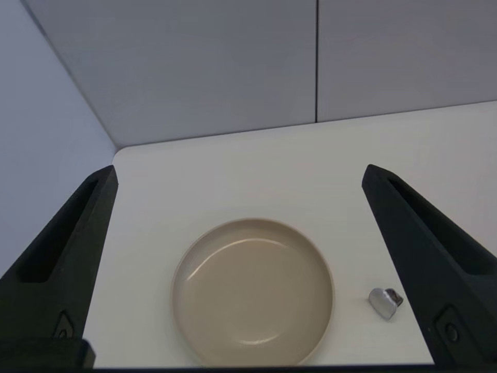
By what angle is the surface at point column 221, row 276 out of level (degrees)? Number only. 2
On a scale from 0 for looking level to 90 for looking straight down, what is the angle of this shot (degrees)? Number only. 50
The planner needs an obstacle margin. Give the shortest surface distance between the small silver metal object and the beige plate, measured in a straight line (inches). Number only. 1.7
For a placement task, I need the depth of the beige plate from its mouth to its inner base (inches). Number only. 0.9
